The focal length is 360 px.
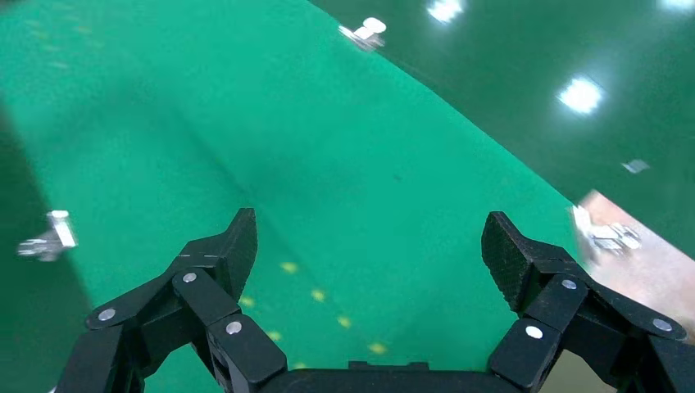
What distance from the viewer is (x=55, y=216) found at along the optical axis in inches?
22.22

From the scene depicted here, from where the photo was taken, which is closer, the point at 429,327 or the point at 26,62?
the point at 429,327

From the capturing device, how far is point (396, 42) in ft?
1.919

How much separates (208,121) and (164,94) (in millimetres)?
116

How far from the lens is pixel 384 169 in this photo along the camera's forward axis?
50.5cm

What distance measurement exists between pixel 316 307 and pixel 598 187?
38.6 cm

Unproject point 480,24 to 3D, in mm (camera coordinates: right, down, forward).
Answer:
(209, -281, 568)

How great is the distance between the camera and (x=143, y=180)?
0.563m

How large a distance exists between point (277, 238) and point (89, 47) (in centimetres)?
59.0

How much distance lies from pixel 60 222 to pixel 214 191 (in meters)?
0.259

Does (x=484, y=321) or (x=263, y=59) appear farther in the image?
(x=263, y=59)

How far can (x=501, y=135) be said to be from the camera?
1.622ft

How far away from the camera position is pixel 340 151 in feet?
1.728

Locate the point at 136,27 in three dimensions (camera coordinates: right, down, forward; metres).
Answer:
(-0.427, -0.347, 0.708)

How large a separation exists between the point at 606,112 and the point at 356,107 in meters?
0.346

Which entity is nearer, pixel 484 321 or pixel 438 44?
pixel 484 321

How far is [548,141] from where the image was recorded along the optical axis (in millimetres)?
480

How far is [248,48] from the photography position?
634mm

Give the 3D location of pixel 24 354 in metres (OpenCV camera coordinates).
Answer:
(-0.455, 0.216, 0.495)

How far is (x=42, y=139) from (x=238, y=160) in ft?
1.266

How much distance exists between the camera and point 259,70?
612 mm
